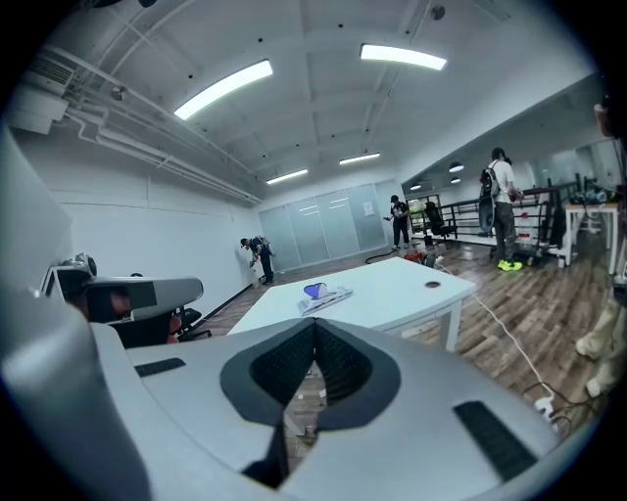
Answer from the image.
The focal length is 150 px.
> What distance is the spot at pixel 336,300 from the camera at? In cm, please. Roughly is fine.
about 54 centimeters
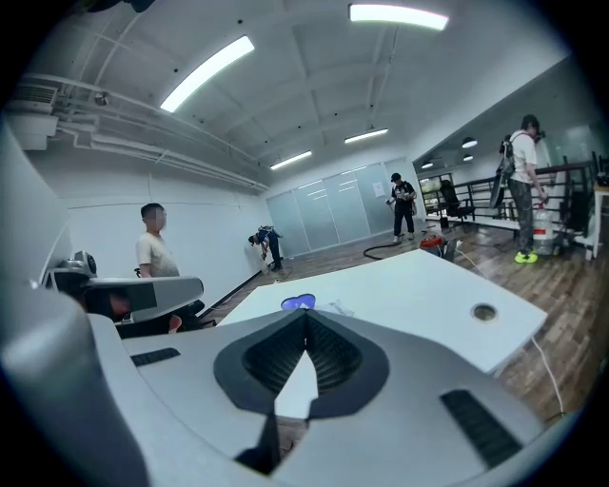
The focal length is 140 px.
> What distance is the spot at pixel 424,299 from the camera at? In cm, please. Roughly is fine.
about 29 centimeters
